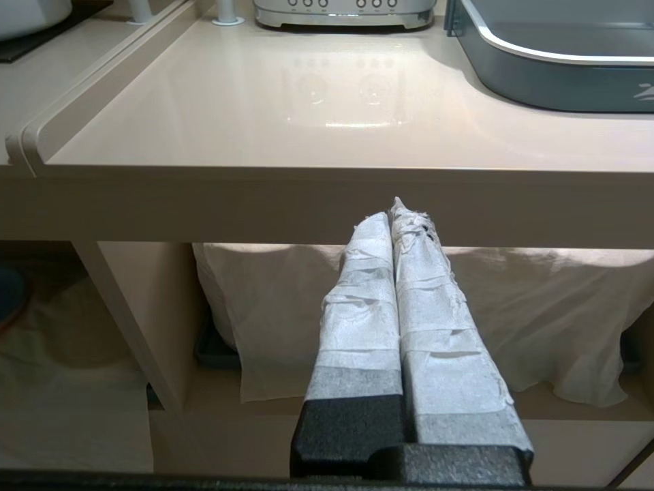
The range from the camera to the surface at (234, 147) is 0.421 m.
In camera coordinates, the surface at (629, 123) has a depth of 0.443 m.
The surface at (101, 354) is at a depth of 0.742 m.
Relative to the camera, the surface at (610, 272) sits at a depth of 0.599 m.
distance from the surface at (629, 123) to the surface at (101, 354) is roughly 0.815 m
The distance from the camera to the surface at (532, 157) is 0.394 m.
